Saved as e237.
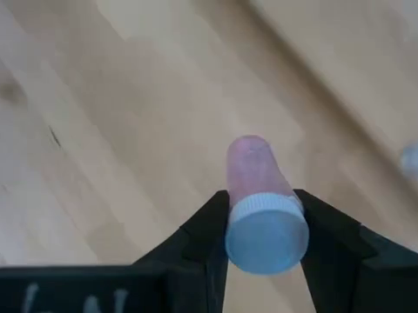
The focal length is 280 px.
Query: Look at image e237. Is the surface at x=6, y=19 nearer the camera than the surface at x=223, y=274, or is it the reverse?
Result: surface at x=223, y=274
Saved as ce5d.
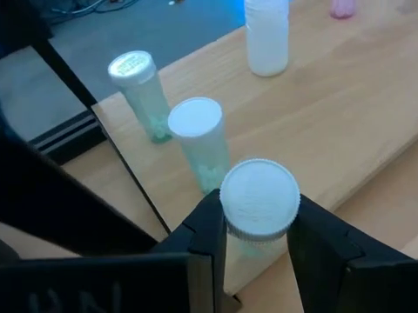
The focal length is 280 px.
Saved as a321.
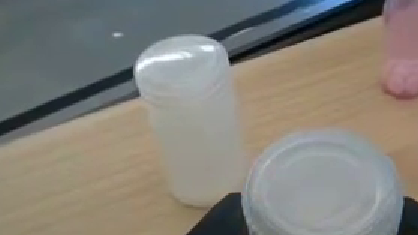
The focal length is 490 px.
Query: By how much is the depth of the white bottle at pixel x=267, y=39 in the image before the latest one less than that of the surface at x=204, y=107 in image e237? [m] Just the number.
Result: 0.123
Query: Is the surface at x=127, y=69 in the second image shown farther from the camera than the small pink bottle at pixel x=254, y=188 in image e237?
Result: Yes.
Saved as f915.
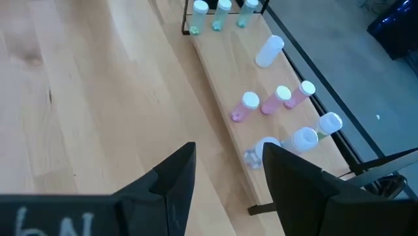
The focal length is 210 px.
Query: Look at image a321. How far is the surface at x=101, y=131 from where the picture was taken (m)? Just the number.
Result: 0.233
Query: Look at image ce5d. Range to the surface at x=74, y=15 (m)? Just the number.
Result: 2.528
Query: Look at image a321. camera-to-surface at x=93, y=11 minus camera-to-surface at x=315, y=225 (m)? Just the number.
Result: 2.155
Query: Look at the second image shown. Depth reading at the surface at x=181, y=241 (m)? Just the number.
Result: 0.068
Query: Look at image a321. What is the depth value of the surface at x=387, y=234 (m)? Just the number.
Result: 0.086
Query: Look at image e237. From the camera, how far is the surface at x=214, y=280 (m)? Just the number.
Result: 0.068
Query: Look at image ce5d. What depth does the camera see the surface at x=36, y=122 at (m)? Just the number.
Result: 1.759
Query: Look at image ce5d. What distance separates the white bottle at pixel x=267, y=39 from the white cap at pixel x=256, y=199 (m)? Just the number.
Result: 0.163
